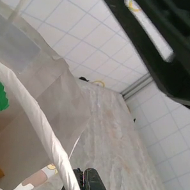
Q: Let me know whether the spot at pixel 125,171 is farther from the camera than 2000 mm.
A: no
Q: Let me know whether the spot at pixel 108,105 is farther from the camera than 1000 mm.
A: no
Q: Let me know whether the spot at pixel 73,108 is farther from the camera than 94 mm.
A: yes
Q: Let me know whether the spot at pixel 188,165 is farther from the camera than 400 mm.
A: yes
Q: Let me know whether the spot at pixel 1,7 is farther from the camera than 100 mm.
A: yes
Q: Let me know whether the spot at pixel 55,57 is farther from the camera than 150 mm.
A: yes
